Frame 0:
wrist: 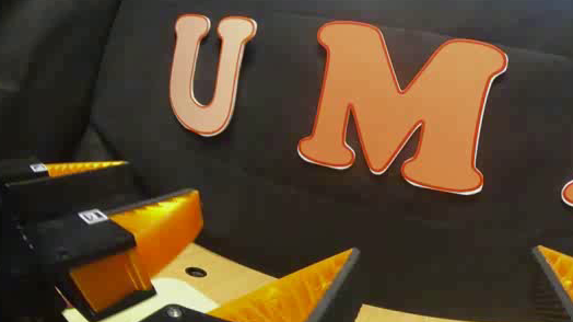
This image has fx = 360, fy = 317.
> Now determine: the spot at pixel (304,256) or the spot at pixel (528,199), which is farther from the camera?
spot at pixel (304,256)
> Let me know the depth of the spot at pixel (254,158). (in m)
0.757
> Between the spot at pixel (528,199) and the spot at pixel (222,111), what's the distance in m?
0.649
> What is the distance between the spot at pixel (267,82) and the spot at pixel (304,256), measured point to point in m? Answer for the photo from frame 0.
0.423
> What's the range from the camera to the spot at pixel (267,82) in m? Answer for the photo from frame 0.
0.708
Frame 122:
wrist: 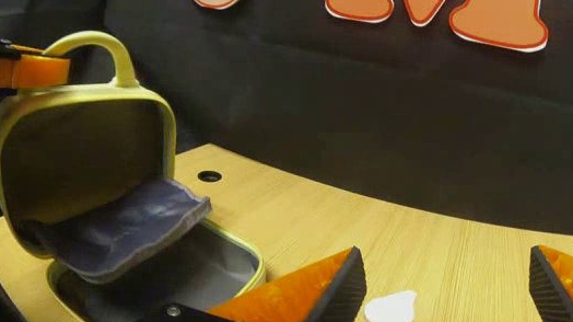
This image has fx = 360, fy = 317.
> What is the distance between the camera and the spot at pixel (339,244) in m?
0.556
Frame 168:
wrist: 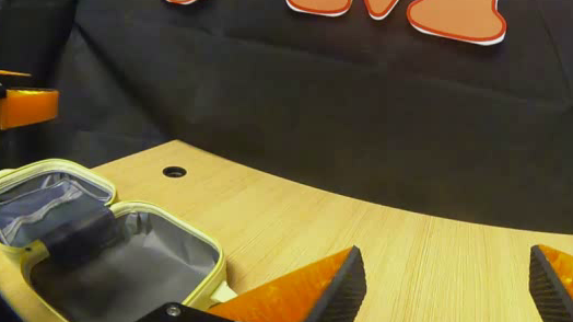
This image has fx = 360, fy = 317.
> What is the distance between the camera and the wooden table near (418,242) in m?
0.551
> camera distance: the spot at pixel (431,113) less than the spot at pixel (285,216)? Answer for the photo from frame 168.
Yes.
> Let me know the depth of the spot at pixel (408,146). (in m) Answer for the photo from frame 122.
0.568
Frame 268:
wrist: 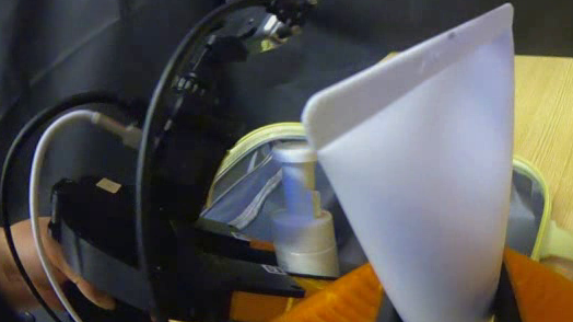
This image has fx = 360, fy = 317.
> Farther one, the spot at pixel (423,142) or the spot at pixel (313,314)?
spot at pixel (313,314)
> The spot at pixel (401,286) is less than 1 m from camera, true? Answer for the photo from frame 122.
Yes.
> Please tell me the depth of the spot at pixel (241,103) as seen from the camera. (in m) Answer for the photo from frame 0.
0.747
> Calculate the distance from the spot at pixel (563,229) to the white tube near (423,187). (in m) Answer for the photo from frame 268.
0.290
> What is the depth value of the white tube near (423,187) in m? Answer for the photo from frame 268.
0.067
